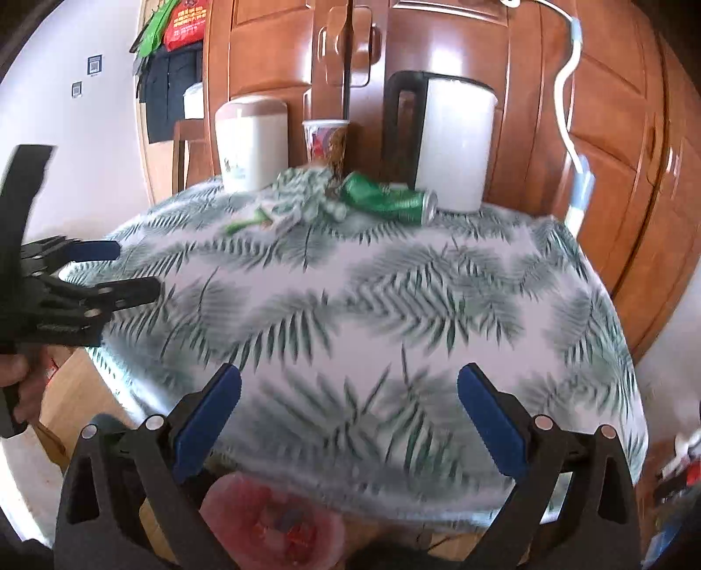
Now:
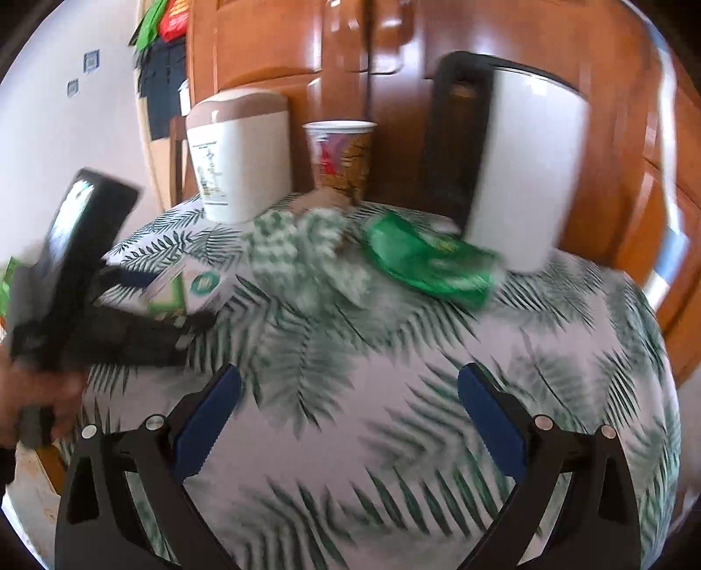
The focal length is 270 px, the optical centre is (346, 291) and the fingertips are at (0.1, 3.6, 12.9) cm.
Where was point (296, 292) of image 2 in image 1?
[304, 209]
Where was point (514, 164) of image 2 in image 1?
[443, 142]
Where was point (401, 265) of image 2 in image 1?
[367, 199]
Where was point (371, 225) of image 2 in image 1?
[347, 179]
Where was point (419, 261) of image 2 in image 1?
[379, 199]
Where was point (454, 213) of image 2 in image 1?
[406, 178]
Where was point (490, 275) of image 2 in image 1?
[420, 198]
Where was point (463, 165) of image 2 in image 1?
[411, 146]
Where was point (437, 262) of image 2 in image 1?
[390, 199]
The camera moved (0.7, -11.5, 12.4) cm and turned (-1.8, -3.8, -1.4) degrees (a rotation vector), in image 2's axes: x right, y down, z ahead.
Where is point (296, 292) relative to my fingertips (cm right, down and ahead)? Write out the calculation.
Match in image 1: (304, 209)
Lens distortion: small
With the camera's turn undone = (304, 209) rotated by (1.8, 3.8, 1.4) degrees = (324, 200)
Parallax in y = 200 - 292 = -92 px
Pixels from centre = 200 - 291 = -91 px
Depth = (focal length * move down - pixels from centre * move ahead) / parallax = (270 * (-11.5) - (-91) * 12.4) / (-92) = (-3105 - (-1128.4)) / (-92) = -1976.6 / (-92) = 21.5 cm
Right of the camera = (x - centre x) * depth / focal length = (296 - 346) * 21.5 / 270 = -4.0 cm
Down from the camera = (y - centre y) * depth / focal length = (292 - 291) * 21.5 / 270 = 0.1 cm
Offset = (right, down, depth) - fingertips = (-4.0, 0.1, 21.5) - (0.1, 3.6, 12.9) = (-4.1, -3.5, 8.6) cm
Between the fingers? no
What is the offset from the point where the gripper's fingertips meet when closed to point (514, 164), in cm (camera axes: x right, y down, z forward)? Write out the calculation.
Match in image 1: (443, 142)
Lens distortion: too large to triangulate
Depth by eye ≈ 21.1 cm
Right of the camera ≈ 16.9 cm
Down from the camera ≈ -12.7 cm
Offset = (right, down, depth) - fingertips = (16.9, -12.7, 21.1) - (0.1, 3.6, 12.9) = (16.8, -16.3, 8.2) cm
Between the fingers? no
